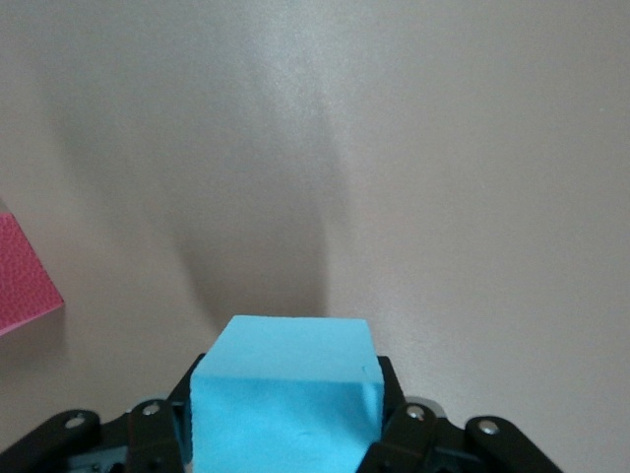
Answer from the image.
Do you think the spot at [300, 406] or the spot at [534, 361] is closer to the camera?
The spot at [300, 406] is nearer the lens.
Say the depth of the spot at [128, 261]. Use cm.
21.9cm or so.
Please tell me the depth of the spot at [53, 90] as seen from the camera. Use cm.
I'd say 20.6cm.
distance from camera to the spot at [132, 335]? Use cm.
Roughly 22.5cm.
Measure how far the spot at [534, 361] and the spot at [53, 90] are from each other. Use cm.
Looks like 32.4cm.
